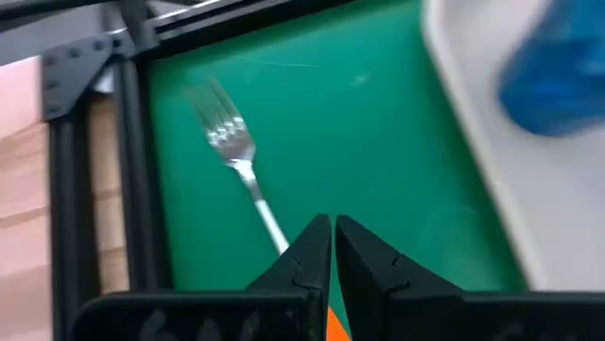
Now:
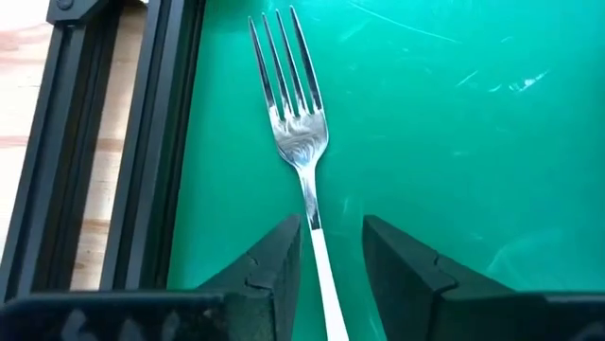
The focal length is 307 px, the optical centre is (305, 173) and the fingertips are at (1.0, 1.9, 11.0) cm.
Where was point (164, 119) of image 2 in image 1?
[144, 165]
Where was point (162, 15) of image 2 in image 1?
[123, 98]
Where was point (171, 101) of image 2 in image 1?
[145, 150]
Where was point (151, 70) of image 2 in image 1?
[126, 134]
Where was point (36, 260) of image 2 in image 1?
[76, 286]
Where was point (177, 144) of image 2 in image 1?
[152, 177]
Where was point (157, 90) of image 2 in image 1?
[134, 146]
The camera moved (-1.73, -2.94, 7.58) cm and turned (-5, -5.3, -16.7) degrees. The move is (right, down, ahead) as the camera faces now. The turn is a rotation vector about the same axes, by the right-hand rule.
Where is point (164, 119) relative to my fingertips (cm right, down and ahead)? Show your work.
Match in image 1: (144, 165)
Lens distortion: small
Without the rotation = (144, 165) rotated by (5, 5.3, 16.7) degrees = (189, 99)
Disparity in x = 189 - 164 = 25 px
Pixels from centre = 189 - 305 = -116 px
Depth = (focal length · move right - pixels from centre · move ahead) / disparity = (307 · (-1.73) - (-116) · 7.58) / 25 = (-531.11 - (-879.28)) / 25 = 348.17 / 25 = 13.9 cm
Right of the camera = (x - centre x) · depth / focal length = (164 - 305) · 13.9 / 307 = -6.4 cm
Down from the camera = (y - centre y) · depth / focal length = (119 - 173) · 13.9 / 307 = -2.4 cm
Offset = (right, down, depth) - fingertips = (-6.4, -2.4, 13.9) - (1.0, 1.9, 11.0) = (-7.4, -4.3, 2.9) cm
Between the fingers? no
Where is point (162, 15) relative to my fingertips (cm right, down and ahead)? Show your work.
Match in image 1: (123, 98)
Lens distortion: small
Without the rotation = (123, 98) rotated by (5, 5.3, 16.7) degrees = (186, 28)
Disparity in x = 186 - 162 = 24 px
Pixels from centre = 186 - 305 = -119 px
Depth = (focal length · move right - pixels from centre · move ahead) / disparity = (307 · (-1.73) - (-119) · 7.58) / 24 = (-531.11 - (-902.02)) / 24 = 370.91 / 24 = 15.5 cm
Right of the camera = (x - centre x) · depth / focal length = (162 - 305) · 15.5 / 307 = -7.2 cm
Down from the camera = (y - centre y) · depth / focal length = (15 - 173) · 15.5 / 307 = -8.0 cm
Offset = (right, down, depth) - fingertips = (-7.2, -8.0, 15.5) - (1.0, 1.9, 11.0) = (-8.2, -9.9, 4.5) cm
Between the fingers? no
